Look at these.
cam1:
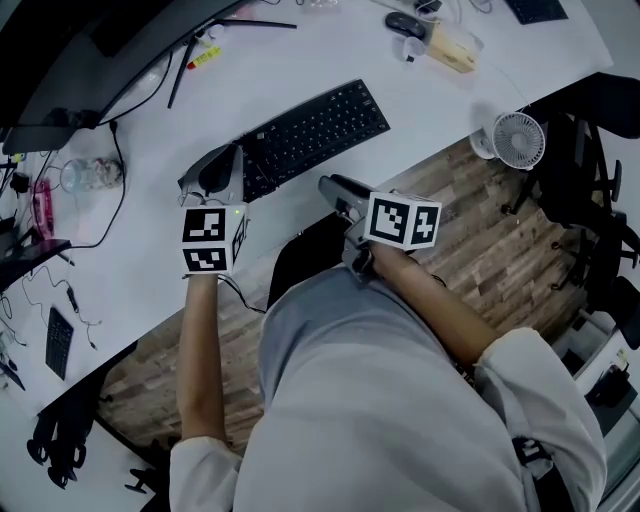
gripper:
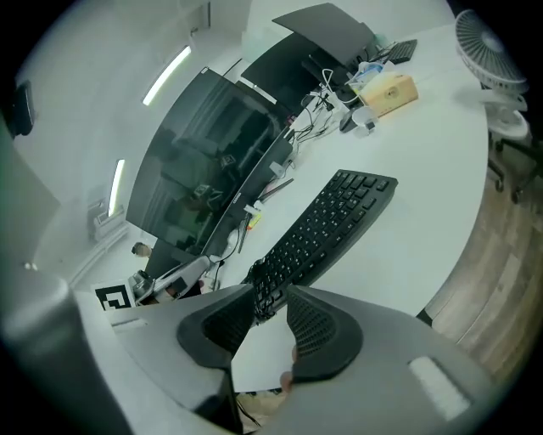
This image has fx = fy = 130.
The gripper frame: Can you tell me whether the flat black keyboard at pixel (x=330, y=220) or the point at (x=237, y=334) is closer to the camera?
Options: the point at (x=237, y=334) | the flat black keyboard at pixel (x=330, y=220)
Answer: the point at (x=237, y=334)
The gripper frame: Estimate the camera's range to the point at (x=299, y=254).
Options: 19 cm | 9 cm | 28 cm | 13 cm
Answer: 19 cm
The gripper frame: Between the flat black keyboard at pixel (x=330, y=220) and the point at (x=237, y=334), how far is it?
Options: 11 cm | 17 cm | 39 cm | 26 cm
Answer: 17 cm
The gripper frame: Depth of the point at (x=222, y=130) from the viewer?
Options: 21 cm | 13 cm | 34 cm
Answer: 34 cm
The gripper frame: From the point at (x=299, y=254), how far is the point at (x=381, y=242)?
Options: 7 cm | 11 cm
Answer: 11 cm
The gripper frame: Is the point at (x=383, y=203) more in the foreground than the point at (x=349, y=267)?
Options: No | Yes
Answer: Yes
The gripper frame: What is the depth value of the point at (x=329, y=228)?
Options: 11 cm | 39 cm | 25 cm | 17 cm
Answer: 17 cm
